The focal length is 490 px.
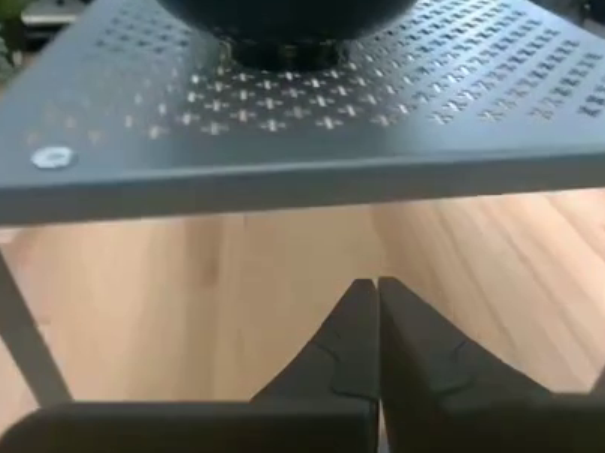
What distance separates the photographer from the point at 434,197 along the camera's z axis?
0.12m

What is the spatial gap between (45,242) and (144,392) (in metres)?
0.15

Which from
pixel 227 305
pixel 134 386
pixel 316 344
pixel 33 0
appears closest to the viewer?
pixel 316 344

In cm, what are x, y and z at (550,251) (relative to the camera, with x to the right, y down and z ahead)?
(16.9, 1.7, 32.2)

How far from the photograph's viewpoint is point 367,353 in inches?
2.75

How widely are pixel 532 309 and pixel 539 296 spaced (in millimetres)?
14

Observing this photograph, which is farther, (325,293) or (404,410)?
(325,293)

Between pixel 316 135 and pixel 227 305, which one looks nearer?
pixel 316 135

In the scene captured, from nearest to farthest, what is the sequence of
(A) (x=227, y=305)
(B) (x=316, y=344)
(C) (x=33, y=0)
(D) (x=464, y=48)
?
(B) (x=316, y=344) → (D) (x=464, y=48) → (A) (x=227, y=305) → (C) (x=33, y=0)

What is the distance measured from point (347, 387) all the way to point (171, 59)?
0.511 ft

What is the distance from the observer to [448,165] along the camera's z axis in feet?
0.39

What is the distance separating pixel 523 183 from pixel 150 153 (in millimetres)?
96

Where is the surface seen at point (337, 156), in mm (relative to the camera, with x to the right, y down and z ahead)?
(9, -17, 120)

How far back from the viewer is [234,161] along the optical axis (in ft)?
0.39

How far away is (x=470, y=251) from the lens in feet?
1.06

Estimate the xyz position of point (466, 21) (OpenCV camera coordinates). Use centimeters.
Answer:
(7.7, -9.6, 22.2)

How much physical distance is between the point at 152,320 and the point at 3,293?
0.15 meters

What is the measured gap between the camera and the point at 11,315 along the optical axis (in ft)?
0.45

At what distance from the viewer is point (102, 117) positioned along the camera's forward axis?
0.459 ft

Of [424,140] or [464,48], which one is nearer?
[424,140]

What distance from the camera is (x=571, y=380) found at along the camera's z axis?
0.24 meters

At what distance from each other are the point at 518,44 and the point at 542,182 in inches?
3.83

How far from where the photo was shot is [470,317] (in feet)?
0.91
